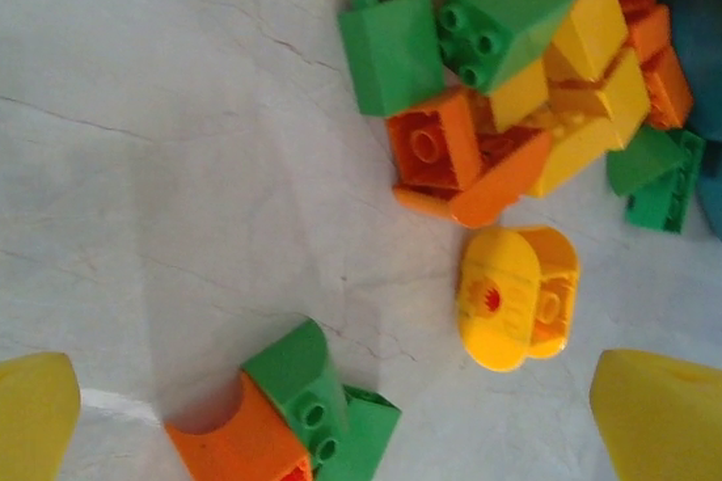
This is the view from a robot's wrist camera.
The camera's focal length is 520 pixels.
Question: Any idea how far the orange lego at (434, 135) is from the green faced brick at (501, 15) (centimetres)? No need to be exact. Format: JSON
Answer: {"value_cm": 5}

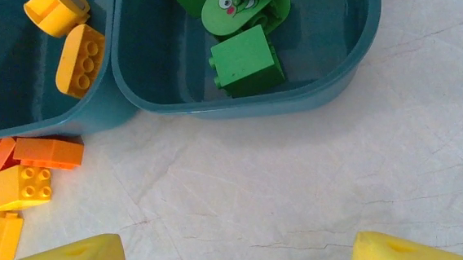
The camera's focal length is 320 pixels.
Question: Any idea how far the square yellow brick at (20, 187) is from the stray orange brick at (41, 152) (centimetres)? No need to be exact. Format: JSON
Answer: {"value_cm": 4}

